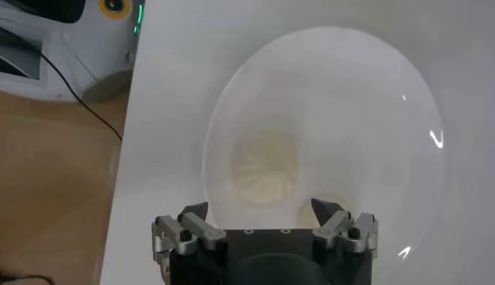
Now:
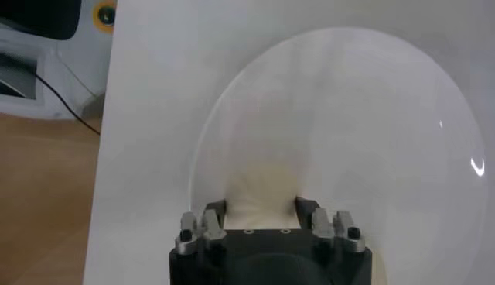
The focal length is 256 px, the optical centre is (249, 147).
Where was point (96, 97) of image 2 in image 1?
[98, 81]
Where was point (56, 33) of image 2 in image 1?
[61, 16]
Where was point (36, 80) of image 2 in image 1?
[42, 61]
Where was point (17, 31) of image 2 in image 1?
[24, 12]
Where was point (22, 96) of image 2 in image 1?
[26, 76]
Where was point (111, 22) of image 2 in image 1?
[117, 9]
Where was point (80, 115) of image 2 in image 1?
[82, 98]
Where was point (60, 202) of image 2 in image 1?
[56, 182]
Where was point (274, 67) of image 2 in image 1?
[272, 56]
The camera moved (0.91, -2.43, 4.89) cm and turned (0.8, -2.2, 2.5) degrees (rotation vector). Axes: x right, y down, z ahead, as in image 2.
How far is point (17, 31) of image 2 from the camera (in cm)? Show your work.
In image 1: (24, 12)
Lens distortion: small
With the camera's turn undone = (24, 12) rotated by (-0.8, 2.2, -2.5) degrees = (37, 30)
Shift in x = 37 − 17 = 20 px
Pixels from centre = 37 − 249 = -212 px
Depth = (focal length × move right − pixels from centre × move ahead) / shift = (256 × 0.91 − (-212) × 4.89) / 20 = (232.96 − (-1036.68)) / 20 = 1269.64 / 20 = 63.5 cm
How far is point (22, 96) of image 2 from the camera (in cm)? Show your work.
In image 1: (26, 76)
Lens distortion: small
With the camera's turn undone = (26, 76) rotated by (-0.8, 2.2, -2.5) degrees = (41, 91)
Shift in x = 41 − 22 = 19 px
Pixels from centre = 41 − 249 = -208 px
Depth = (focal length × move right − pixels from centre × move ahead) / shift = (256 × 0.91 − (-208) × 4.89) / 19 = (232.96 − (-1017.12)) / 19 = 1250.08 / 19 = 65.8 cm
